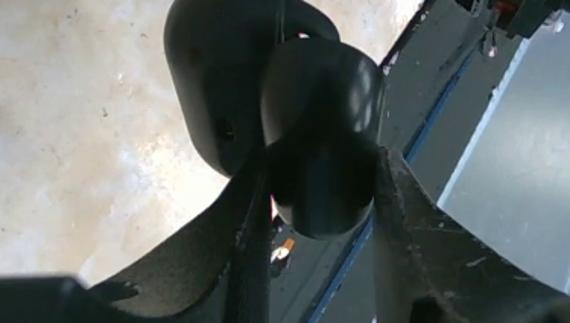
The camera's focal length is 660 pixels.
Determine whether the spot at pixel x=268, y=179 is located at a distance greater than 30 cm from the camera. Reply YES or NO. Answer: NO
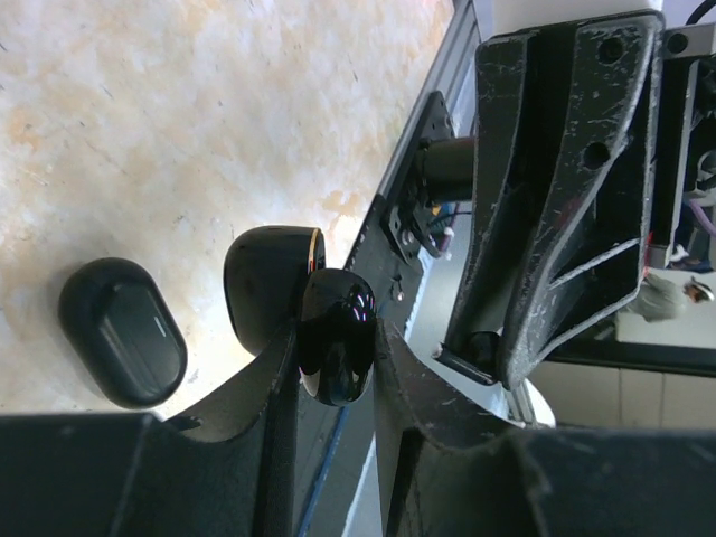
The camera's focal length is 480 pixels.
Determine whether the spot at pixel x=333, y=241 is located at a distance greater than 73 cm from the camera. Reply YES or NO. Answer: NO
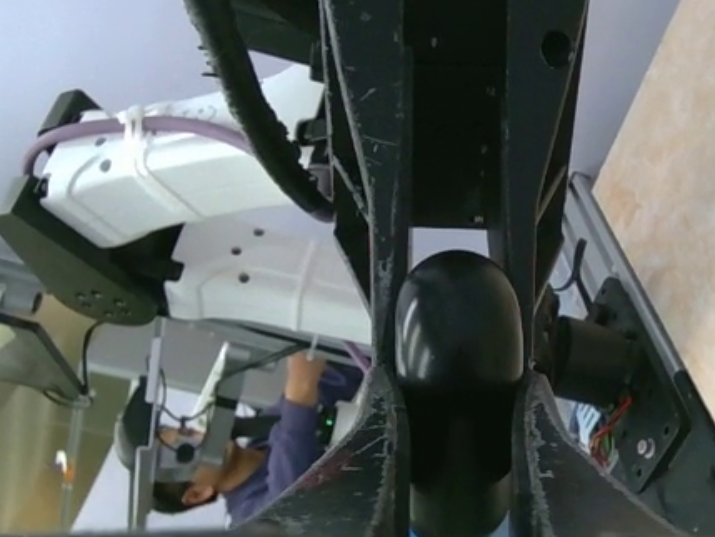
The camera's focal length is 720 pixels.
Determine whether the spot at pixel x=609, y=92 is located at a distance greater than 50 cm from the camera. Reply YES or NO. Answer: YES
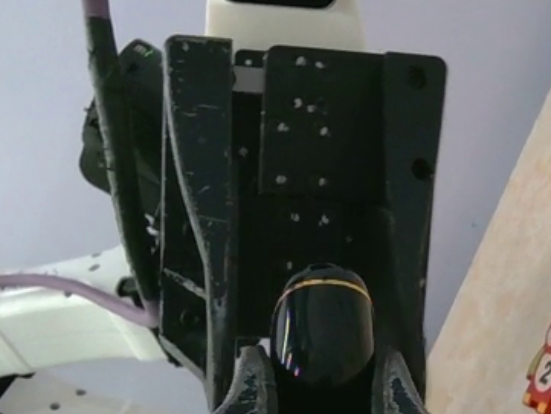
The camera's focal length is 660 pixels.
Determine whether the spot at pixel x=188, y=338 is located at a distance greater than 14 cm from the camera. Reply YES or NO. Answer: YES
